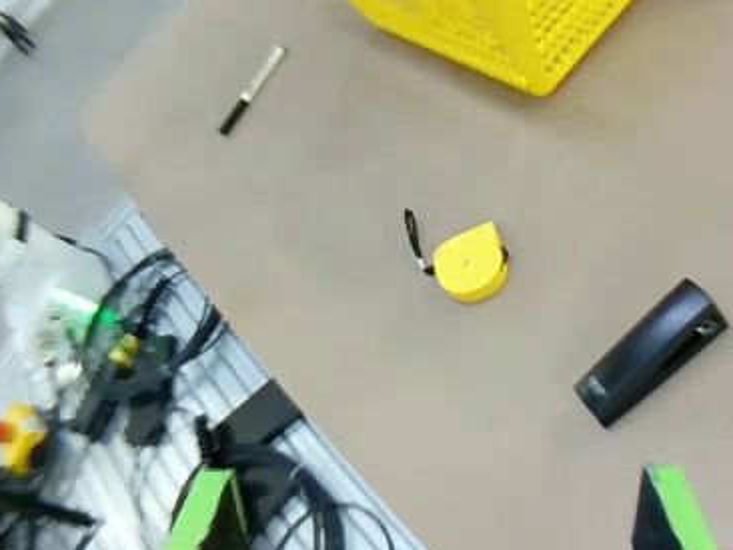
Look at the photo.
**Question:** What is the distance between the camera and the spot at pixel 163,53 in mm? No need to be exact. Digits only.
**Answer:** 1057

**Question:** How much distance separates the camera from the spot at pixel 153,533 in mm? No need to be exact. Digits only.
**Answer:** 841

**Question:** For this image, determine the depth of the spot at pixel 173,181. Answer in mm. No need to be exact. Digits only.
**Answer:** 885

**Question:** distance from camera to the spot at pixel 65,107 in mm? No need to be exact. Digits only.
**Answer:** 3042

**Question:** In this picture, how far from the camera is the spot at pixel 13,543 in mm? No need to be exact. Digits only.
**Answer:** 954

**Question:** Find the depth of the spot at pixel 555,63. Answer in mm. No need to be exact. Digits only.
**Answer:** 622

**Question:** Any idea how far the spot at pixel 65,107 is from the spot at pixel 555,63 in mm? No need to be exact. Digits only.
**Answer:** 2923

**Question:** Check whether the distance from the camera to the spot at pixel 481,323 exceeds 300 millimeters.
**Answer:** yes

